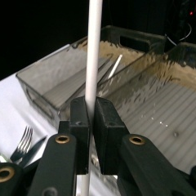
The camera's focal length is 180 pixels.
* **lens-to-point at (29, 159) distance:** 0.264 m
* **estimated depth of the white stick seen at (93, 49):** 0.085 m
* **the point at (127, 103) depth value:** 0.298 m
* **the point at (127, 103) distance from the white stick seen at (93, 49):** 0.221 m
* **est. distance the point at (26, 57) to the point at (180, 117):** 0.759 m
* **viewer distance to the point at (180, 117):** 0.305 m
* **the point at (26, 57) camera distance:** 0.841 m
